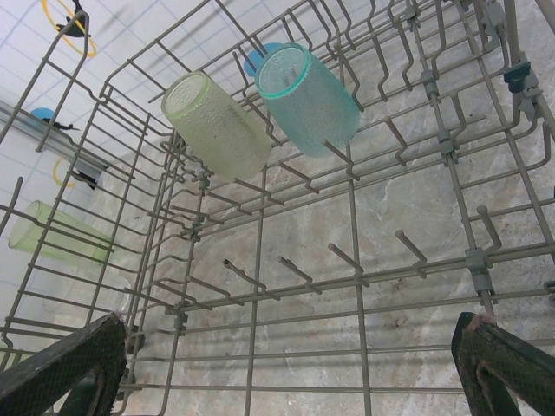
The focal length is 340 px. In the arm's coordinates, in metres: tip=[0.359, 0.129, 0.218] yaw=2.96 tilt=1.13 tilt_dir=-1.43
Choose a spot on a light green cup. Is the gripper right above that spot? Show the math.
Light green cup: at (217, 126)
Where the gripper would land: (454, 389)
Offset right in the picture ≈ -0.135 m
Offset up in the picture ≈ 0.229 m
Picture right, in the arm's axes = (cos(yaw), sin(yaw)) = (cos(2.96), sin(2.96)) = (-0.984, 0.181)
Picture up, in the arm's axes = (-sin(yaw), cos(yaw)) = (-0.181, -0.984)
Move = offset right × picture right + offset up × picture up = -0.135 × (-0.984, 0.181) + 0.229 × (-0.181, -0.984) = (0.091, -0.250) m
New position = tip + move = (0.359, 0.129) + (0.091, -0.250) = (0.450, -0.121) m
Length of the move = √(0.091² + (-0.250)²) = 0.266 m
Lined up (within 0.02 m)? 0.266 ≥ 0.02, so no
